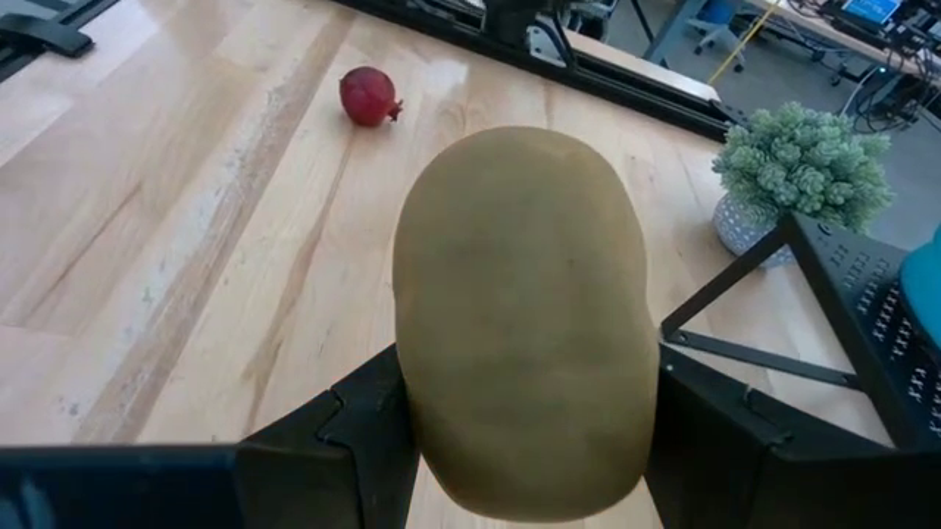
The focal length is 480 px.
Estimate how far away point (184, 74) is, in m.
0.391
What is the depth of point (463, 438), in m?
0.079
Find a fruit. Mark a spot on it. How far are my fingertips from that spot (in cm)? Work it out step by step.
Where the fingertips would meet: pixel (519, 350), depth ≈ 10.9 cm
Fruit: pixel (527, 335), depth ≈ 7.5 cm
Forward = object depth - fingertip depth = 7.5 - 10.9 = -3.4 cm
Right of the fingertips ≈ -0.2 cm
Down from the fingertips ≈ -0.8 cm
Distance = √(forward² + right² + down²) = √((-3.4)² + (-0.2)² + (-0.8)²) = 3.5 cm
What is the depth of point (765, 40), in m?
4.201
